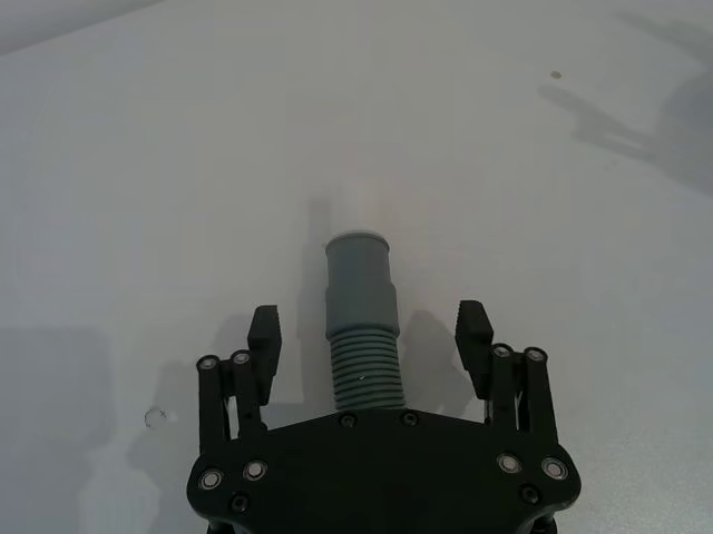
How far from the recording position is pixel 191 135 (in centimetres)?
24.2

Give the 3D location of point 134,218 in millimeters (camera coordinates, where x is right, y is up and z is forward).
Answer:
(-113, 26, 222)

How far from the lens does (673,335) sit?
0.187 m

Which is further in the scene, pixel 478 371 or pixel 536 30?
pixel 536 30

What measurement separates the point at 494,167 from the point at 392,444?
15.7 centimetres

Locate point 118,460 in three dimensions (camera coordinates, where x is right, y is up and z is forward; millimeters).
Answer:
(-97, -78, 177)

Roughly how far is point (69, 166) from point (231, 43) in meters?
0.119

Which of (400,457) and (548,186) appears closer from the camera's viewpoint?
(400,457)

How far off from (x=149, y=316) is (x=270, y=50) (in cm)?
17.2

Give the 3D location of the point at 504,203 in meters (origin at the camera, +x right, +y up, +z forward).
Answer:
(0.071, 0.031, 0.209)

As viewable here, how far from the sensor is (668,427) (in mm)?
170

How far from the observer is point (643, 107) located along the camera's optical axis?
0.812 feet

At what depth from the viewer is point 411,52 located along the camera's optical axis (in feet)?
0.794

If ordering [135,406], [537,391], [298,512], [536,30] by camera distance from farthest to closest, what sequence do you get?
[536,30]
[135,406]
[537,391]
[298,512]

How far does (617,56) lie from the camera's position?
0.861ft

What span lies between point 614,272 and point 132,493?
22.6cm

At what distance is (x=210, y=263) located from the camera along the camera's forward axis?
0.211 m

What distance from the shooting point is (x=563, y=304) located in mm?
189

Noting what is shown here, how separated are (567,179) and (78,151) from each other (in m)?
0.261

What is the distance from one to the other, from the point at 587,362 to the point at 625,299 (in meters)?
0.037

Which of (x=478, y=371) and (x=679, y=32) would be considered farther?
(x=679, y=32)

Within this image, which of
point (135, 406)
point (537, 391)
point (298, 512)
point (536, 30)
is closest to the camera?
point (298, 512)

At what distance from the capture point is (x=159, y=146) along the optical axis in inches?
9.48
